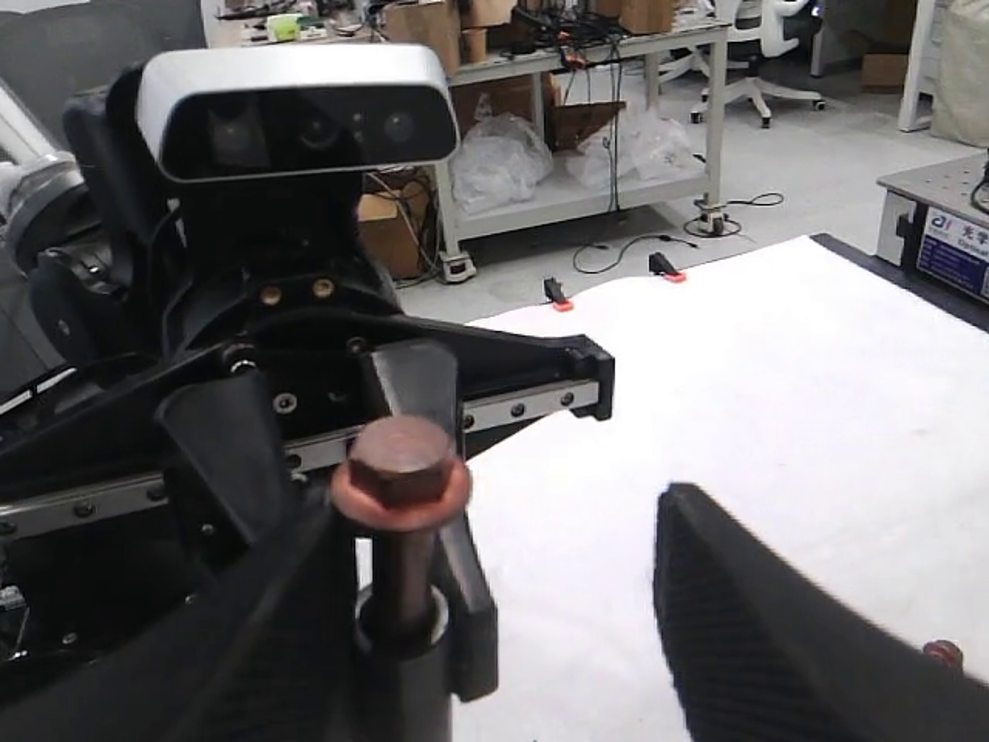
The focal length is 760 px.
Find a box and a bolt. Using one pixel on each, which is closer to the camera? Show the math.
Box: pixel (427, 31), depth ≈ 199.1 cm
Bolt: pixel (325, 286), depth ≈ 19.9 cm
Comparison: 19.9 < 199.1
Closer: bolt
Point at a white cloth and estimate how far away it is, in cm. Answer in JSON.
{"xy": [795, 385], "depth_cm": 61.2}
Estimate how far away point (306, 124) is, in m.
0.172
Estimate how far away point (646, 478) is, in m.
0.538
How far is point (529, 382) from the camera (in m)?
0.192
